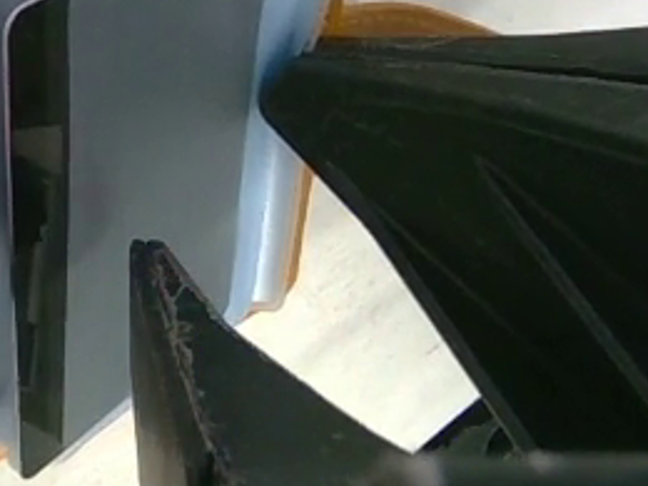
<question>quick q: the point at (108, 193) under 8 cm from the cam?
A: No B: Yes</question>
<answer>A</answer>
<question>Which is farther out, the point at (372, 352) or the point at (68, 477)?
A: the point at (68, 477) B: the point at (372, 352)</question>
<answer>B</answer>
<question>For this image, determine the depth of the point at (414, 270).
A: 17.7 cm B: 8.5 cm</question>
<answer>A</answer>
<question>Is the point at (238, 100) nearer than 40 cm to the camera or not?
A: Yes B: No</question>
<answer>A</answer>
